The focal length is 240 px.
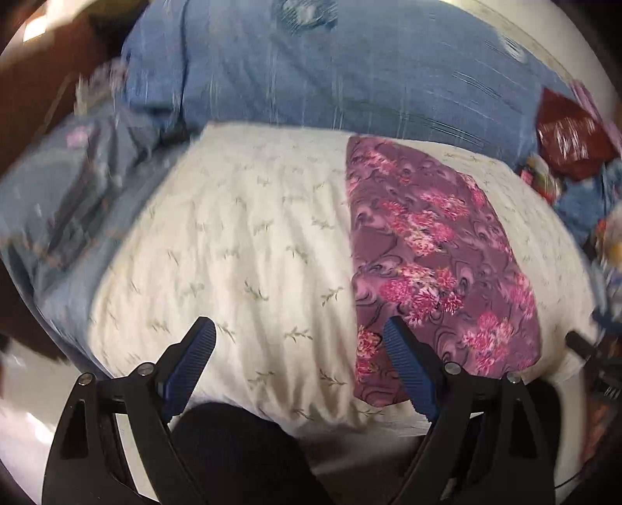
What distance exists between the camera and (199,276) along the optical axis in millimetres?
226

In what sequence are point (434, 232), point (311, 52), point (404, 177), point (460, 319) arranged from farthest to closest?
point (311, 52), point (404, 177), point (434, 232), point (460, 319)

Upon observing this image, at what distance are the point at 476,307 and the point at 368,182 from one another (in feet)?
0.543

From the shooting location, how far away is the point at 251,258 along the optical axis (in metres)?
0.236

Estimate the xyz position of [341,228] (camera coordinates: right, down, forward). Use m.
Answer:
(0.042, -0.029, 0.252)

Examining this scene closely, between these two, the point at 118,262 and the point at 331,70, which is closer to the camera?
the point at 118,262

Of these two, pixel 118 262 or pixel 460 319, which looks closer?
pixel 460 319

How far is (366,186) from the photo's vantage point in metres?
0.236

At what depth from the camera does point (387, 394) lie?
0.460 ft

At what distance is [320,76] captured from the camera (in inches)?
15.80

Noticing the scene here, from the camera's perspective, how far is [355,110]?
44.0 centimetres

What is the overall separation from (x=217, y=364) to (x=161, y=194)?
26.9 centimetres

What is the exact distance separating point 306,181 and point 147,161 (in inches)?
14.23

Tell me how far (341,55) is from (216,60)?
0.278 metres

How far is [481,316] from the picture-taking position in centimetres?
16.1

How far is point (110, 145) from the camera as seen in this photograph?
13.16 inches

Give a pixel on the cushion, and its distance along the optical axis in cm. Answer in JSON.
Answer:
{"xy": [241, 248], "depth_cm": 24.3}

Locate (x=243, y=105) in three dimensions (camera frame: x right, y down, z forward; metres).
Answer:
(-0.130, -0.338, 0.449)
